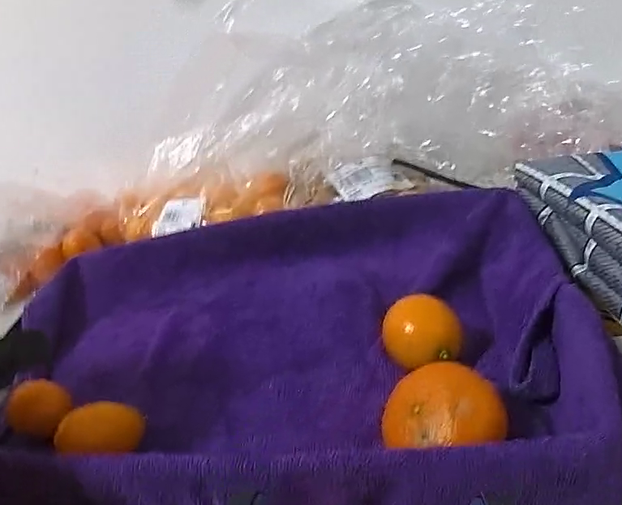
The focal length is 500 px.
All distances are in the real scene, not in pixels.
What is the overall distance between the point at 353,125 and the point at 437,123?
67mm

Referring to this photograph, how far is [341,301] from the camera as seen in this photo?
0.27 m

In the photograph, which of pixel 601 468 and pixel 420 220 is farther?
pixel 420 220

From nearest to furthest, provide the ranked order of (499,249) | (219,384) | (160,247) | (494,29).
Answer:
(219,384)
(499,249)
(160,247)
(494,29)

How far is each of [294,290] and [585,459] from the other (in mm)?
203

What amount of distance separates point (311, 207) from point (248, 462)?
0.21 m

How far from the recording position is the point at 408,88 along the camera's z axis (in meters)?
0.40

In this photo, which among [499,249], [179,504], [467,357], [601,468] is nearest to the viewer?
[601,468]

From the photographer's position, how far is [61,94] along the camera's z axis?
1.640 ft

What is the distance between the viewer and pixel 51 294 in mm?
329

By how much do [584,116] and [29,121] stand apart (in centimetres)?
57.4

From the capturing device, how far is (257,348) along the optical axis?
254 millimetres

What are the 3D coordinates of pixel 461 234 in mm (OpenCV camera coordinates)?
(83, -12, 270)

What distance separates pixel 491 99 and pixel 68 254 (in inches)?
15.90

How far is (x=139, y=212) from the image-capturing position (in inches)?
18.04

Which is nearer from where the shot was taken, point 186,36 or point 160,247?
point 160,247

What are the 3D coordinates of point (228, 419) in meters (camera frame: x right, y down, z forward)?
(-0.038, 0.072, 0.209)

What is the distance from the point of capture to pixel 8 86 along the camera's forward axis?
1.648ft

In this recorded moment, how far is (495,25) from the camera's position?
15.62 inches

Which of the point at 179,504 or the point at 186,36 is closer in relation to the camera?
the point at 179,504

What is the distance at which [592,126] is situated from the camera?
0.35m

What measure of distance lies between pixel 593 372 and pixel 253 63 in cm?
40.7

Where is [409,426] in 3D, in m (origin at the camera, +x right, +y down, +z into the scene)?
(0.031, 0.054, 0.146)
